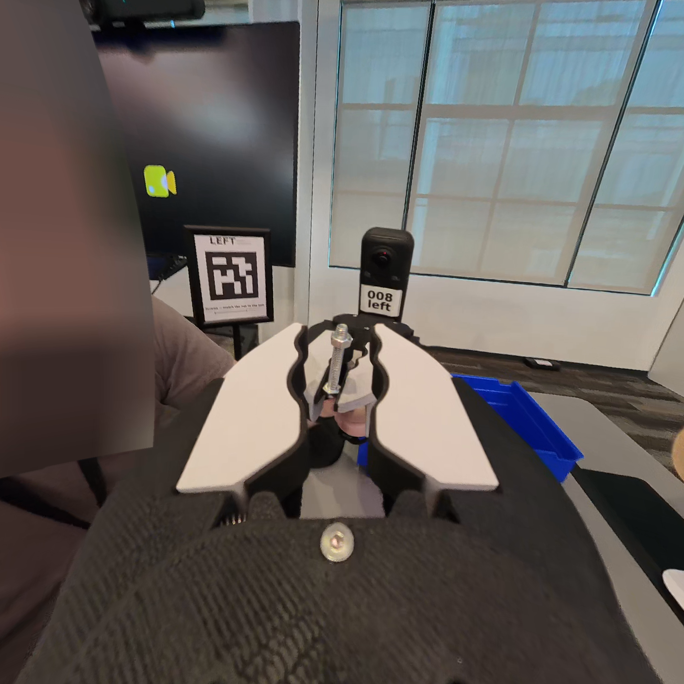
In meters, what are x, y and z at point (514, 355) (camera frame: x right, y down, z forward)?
(1.739, 0.134, 2.885)

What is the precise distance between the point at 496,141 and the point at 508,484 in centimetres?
318.5

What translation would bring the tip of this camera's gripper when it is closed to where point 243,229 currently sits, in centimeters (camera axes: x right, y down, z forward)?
(-30.0, -33.9, 73.6)

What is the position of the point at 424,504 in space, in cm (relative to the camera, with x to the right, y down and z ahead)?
(1.7, 3.3, 5.9)

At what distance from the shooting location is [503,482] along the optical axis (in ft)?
0.209

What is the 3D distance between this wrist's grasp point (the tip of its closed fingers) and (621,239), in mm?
3484

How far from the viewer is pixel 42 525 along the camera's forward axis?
28.1cm

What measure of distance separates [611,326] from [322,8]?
364.5 cm

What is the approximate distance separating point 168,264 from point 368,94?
2.244m

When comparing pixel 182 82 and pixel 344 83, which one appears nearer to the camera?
pixel 182 82

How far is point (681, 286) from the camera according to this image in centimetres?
246.8

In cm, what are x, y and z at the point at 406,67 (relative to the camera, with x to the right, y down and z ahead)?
(53.1, -225.3, 235.8)

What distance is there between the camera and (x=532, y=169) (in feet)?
8.020

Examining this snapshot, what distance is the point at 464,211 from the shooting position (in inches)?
103.60

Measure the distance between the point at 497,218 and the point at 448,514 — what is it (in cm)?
311.6

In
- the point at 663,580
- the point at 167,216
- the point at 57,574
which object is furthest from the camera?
the point at 167,216

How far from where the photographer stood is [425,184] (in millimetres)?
2613

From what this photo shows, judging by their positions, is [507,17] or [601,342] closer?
[507,17]

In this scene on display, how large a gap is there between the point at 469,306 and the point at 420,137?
1567mm

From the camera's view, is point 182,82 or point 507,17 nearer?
point 182,82

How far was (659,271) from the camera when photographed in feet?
8.234

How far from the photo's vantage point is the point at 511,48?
2217 millimetres

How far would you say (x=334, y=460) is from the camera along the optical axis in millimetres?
473

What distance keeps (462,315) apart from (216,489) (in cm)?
306.2

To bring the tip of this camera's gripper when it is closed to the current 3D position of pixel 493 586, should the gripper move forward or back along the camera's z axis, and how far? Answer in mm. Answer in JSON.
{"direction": "back", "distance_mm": 100}

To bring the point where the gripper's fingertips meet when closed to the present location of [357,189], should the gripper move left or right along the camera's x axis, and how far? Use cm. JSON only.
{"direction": "right", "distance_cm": 15.1}

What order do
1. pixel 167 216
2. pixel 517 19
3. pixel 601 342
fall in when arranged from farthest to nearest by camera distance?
pixel 601 342 > pixel 517 19 > pixel 167 216
